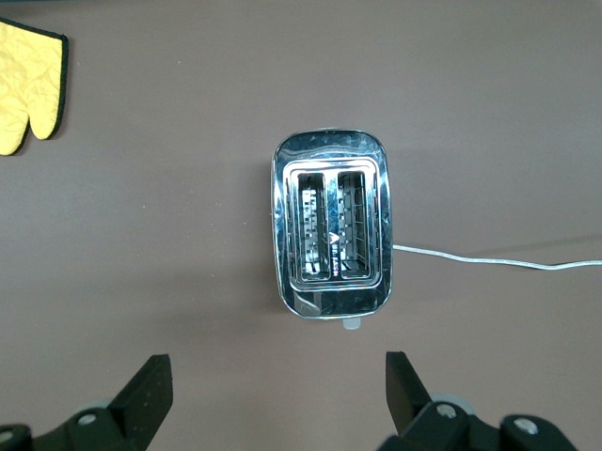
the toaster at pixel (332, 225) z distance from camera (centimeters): 47
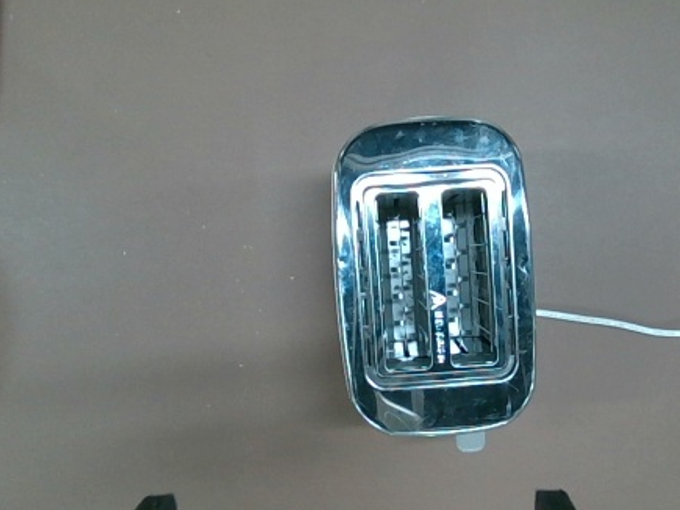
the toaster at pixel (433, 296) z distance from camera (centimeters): 46
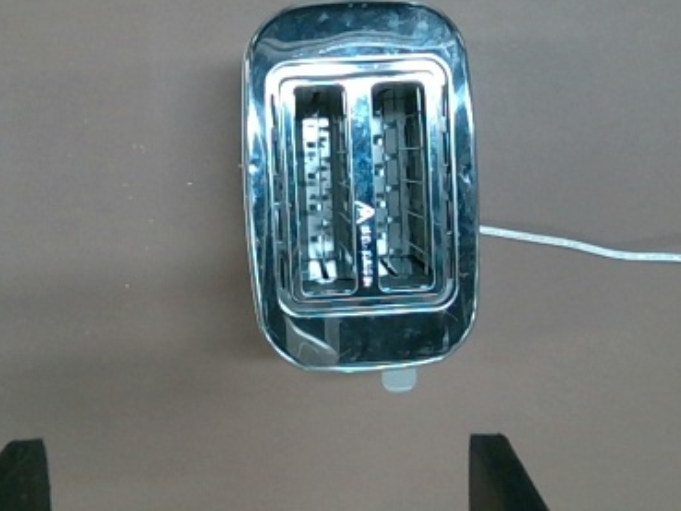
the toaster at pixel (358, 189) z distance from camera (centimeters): 47
